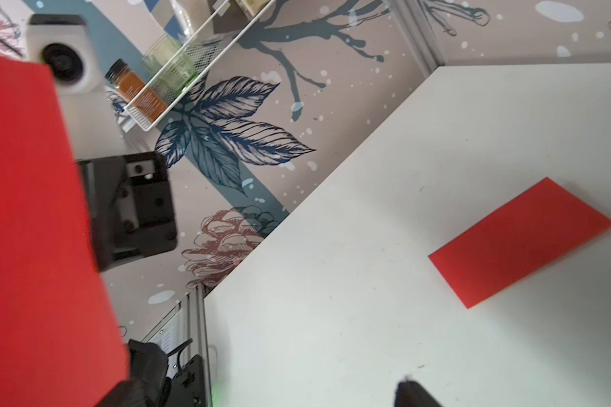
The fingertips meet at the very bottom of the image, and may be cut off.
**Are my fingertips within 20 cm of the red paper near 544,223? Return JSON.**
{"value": false}

